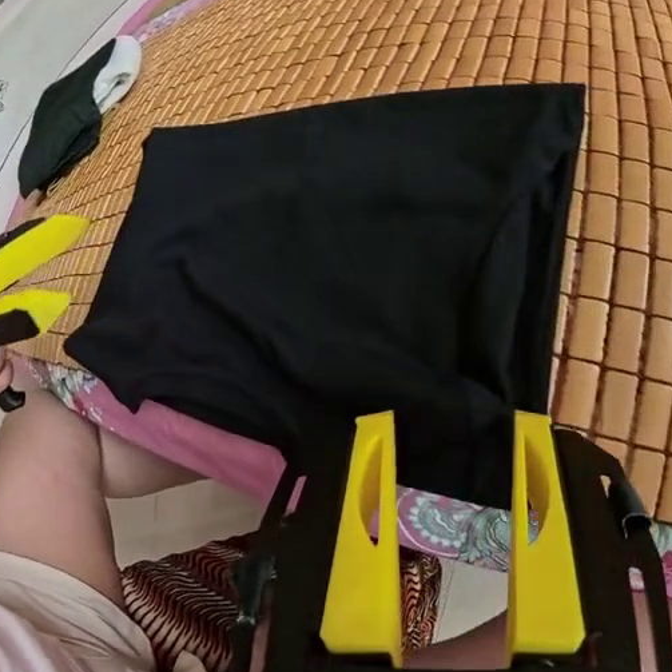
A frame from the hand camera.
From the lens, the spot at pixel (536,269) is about 7.0 inches away.
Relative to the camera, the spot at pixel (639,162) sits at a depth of 7.0 inches.
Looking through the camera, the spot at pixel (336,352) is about 8.5 inches away.
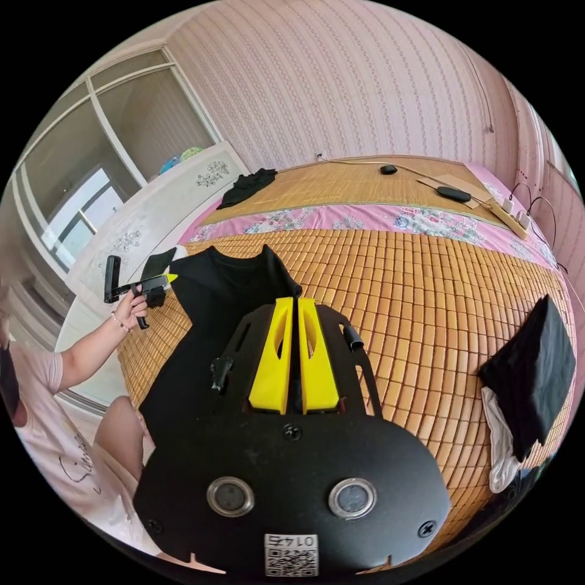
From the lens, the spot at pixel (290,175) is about 40.1 inches away.
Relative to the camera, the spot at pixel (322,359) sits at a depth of 2.9 inches.
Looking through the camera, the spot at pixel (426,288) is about 10.5 inches away.
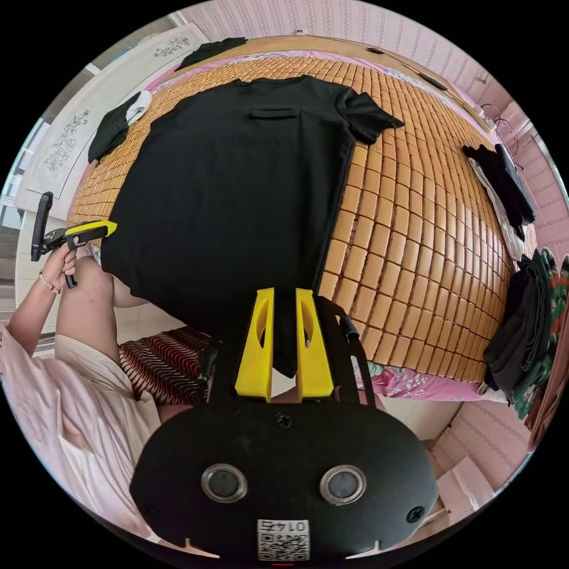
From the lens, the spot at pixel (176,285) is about 7.2 inches away.
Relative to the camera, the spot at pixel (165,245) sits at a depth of 7.0 inches.
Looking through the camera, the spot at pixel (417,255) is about 6.1 inches away.
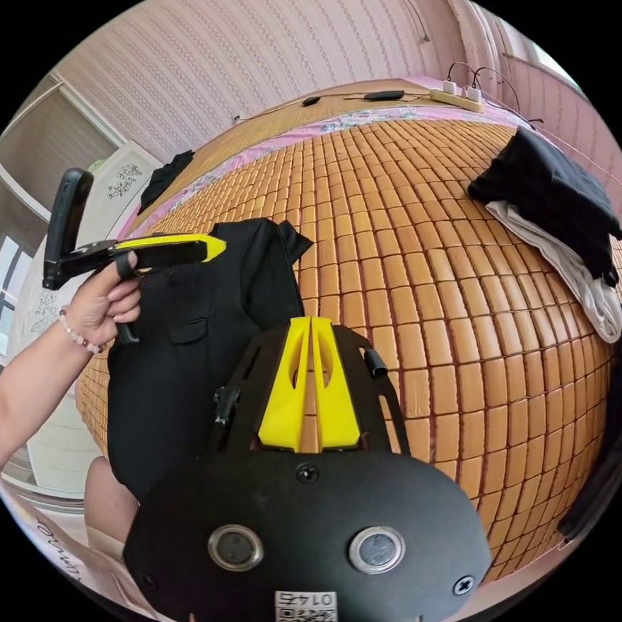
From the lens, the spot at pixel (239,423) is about 2.3 inches away.
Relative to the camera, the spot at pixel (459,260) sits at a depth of 5.8 inches.
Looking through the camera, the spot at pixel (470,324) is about 4.9 inches away.
